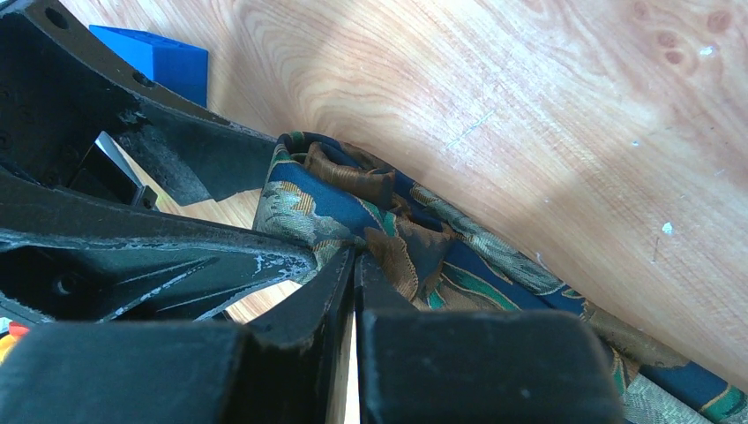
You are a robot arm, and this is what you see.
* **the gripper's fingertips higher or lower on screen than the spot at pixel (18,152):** lower
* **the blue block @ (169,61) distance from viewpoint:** 0.196 m
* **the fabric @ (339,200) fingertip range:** 0.027 m
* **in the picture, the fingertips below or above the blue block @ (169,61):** below
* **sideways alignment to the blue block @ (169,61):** 0.099 m left
